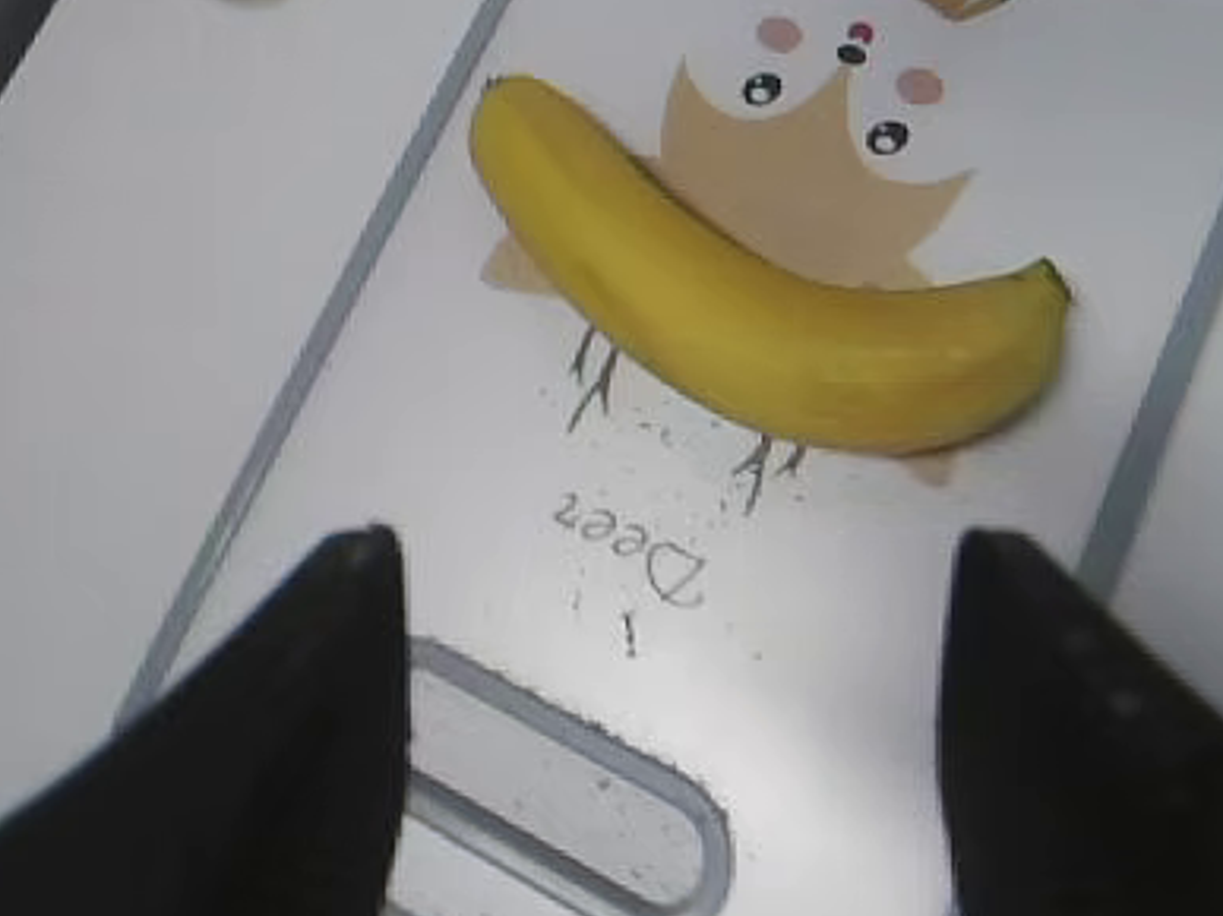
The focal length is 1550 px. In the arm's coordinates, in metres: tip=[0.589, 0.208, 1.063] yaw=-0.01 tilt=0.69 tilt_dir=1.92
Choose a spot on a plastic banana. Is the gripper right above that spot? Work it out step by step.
Plastic banana: pixel (835, 367)
Spot straight below the gripper: (965, 682)
Error right in the image ≈ -0.023 m
Error up in the image ≈ 0.069 m
Image right, in the arm's axes = (cos(yaw), sin(yaw)) = (cos(-0.01), sin(-0.01)) = (1.000, -0.010)
Image up, in the arm's axes = (-sin(yaw), cos(yaw)) = (0.010, 1.000)
Move = error right · image right + error up · image up = -0.023 · (1.000, -0.010) + 0.069 · (0.010, 1.000) = (-0.022, 0.069) m
Goal = tip + move = (0.589, 0.208) + (-0.022, 0.069) = (0.567, 0.277) m
Length of the move = √((-0.022)² + 0.069²) = 0.072 m
Lined up (within 0.02 m)? 0.072 ≥ 0.02, so no
